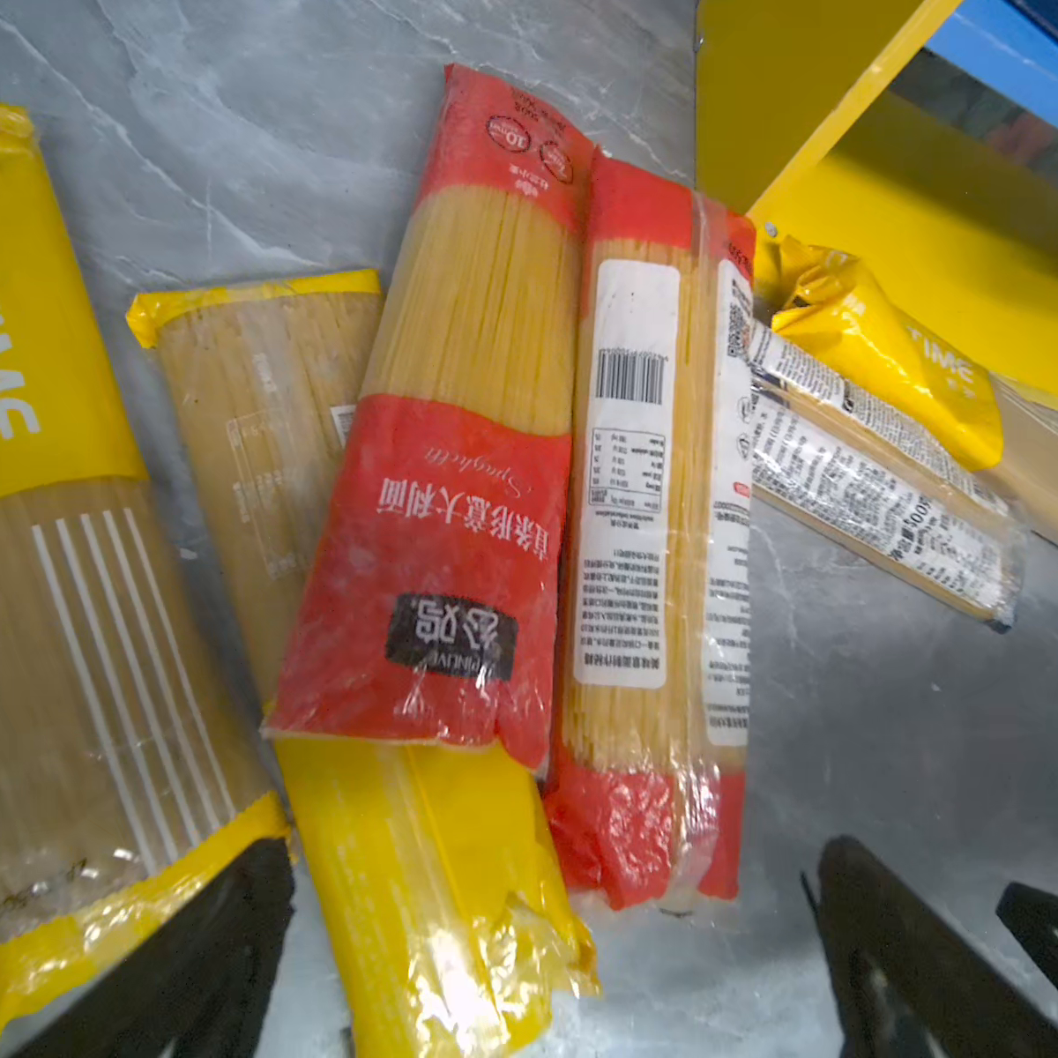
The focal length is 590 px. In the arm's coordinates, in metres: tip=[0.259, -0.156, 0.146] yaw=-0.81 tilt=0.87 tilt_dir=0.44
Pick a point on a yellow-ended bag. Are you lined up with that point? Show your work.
Yellow-ended bag: pixel (445, 897)
Going straight down, the gripper lands at: (436, 820)
Gap right in the image ≈ 0.004 m
Gap up in the image ≈ -0.020 m
Image right, in the arm's axes = (cos(yaw), sin(yaw)) = (cos(-0.81), sin(-0.81)) = (0.689, -0.724)
Image up, in the arm's axes = (-sin(yaw), cos(yaw)) = (0.724, 0.689)
Move = gap right × image right + gap up × image up = 0.004 × (0.689, -0.724) + (-0.020) × (0.724, 0.689) = (-0.012, -0.017) m
Goal = tip + move = (0.259, -0.156) + (-0.012, -0.017) = (0.247, -0.173) m
Length of the move = √((-0.012)² + (-0.017)²) = 0.021 m
Lined up (within 0.02 m)? 0.021 ≥ 0.02, so no
